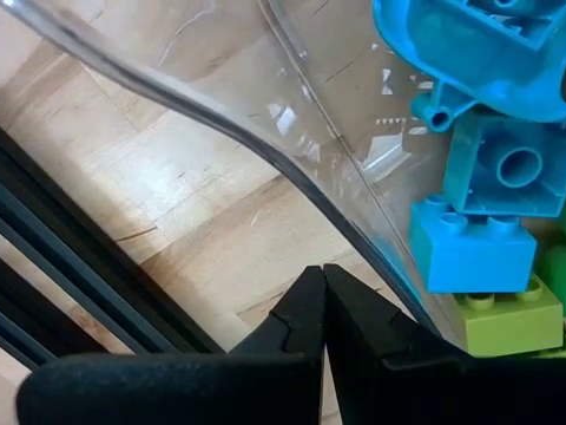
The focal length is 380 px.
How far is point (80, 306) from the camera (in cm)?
18.3
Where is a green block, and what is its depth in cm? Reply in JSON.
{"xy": [513, 322], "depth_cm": 12.8}
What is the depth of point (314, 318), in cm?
7.1
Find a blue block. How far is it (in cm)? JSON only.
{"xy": [473, 252], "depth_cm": 12.3}
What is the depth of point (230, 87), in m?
0.13
